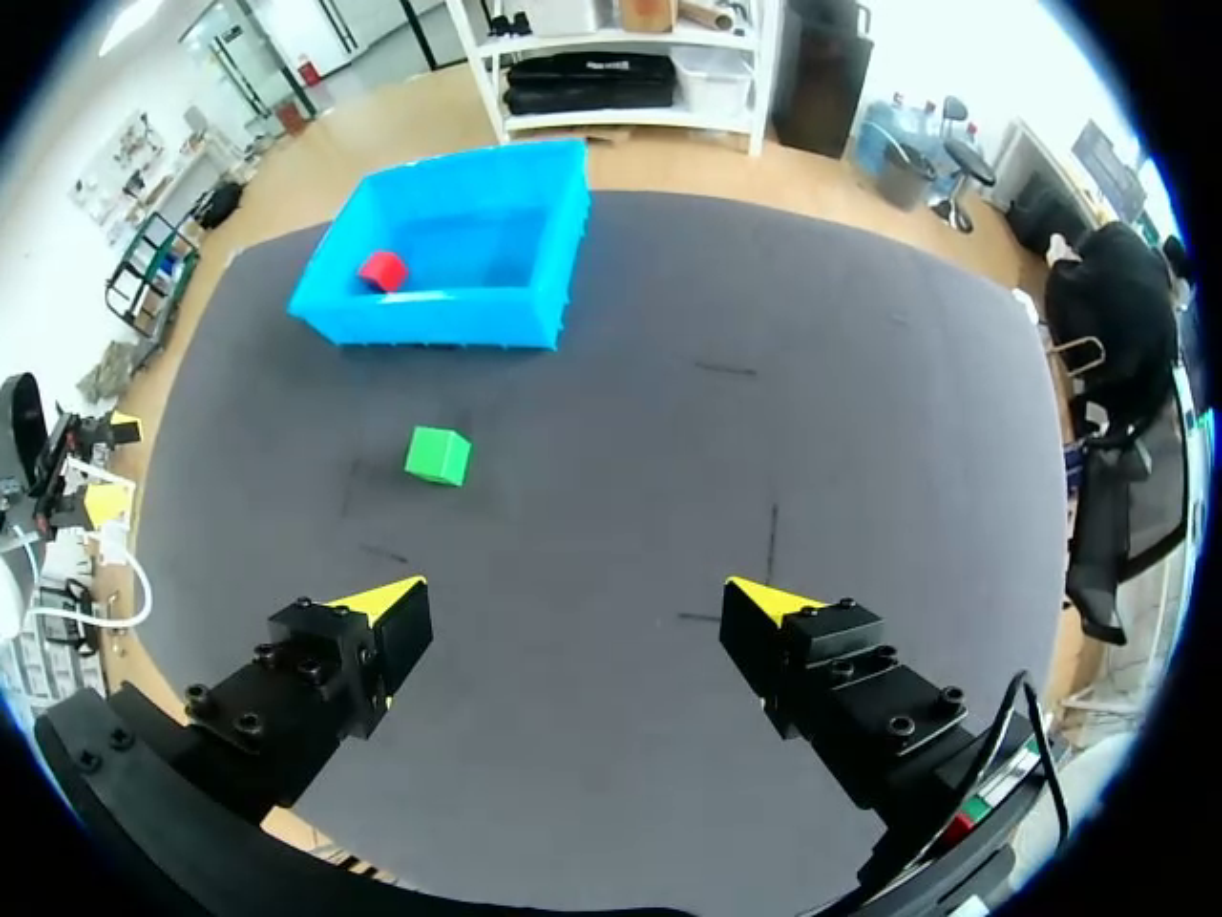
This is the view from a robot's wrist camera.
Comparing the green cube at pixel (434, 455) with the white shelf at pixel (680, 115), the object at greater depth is the white shelf.
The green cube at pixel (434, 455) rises 0.029 m from the table.
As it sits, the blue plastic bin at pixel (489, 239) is 0.071 m tall.
